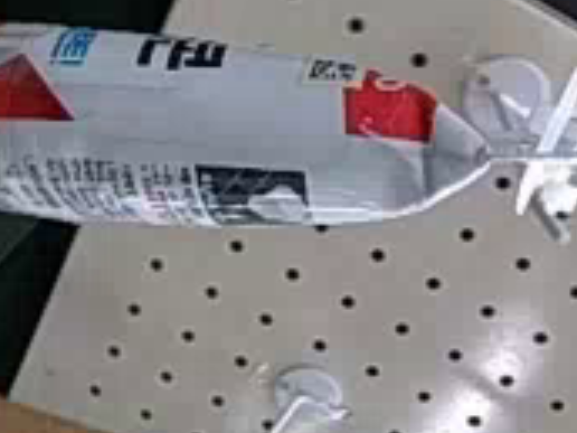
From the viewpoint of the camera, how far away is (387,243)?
327 millimetres

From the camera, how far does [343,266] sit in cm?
33.6

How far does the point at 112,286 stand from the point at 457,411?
0.180 metres

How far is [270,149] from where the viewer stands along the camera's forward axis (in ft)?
0.301

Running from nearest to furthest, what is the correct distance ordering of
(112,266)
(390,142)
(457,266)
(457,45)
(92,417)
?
(390,142)
(457,45)
(457,266)
(112,266)
(92,417)

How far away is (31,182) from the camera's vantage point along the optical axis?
10.3 cm

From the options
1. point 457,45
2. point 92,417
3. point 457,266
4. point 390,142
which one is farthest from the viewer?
point 92,417

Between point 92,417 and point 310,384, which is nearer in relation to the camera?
point 310,384

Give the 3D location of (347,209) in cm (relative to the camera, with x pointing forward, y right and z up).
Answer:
(9.4, 0.8, 0.1)

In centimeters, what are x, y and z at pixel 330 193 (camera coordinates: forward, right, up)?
(9.2, 0.5, 0.3)

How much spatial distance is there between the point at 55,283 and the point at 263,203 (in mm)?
292

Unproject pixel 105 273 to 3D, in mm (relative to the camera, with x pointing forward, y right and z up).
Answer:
(358, -87, -27)

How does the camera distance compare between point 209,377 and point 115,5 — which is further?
point 209,377

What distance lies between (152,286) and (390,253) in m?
0.116

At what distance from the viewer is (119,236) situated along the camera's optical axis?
13.67 inches

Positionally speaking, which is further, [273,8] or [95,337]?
[95,337]

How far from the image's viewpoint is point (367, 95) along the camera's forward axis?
0.091 m

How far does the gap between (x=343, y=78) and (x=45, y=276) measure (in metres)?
0.328

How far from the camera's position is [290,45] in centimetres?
29.3

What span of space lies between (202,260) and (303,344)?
0.210ft

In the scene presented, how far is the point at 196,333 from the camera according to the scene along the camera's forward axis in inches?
14.39

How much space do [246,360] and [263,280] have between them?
4.8cm

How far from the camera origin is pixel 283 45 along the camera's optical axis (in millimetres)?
294
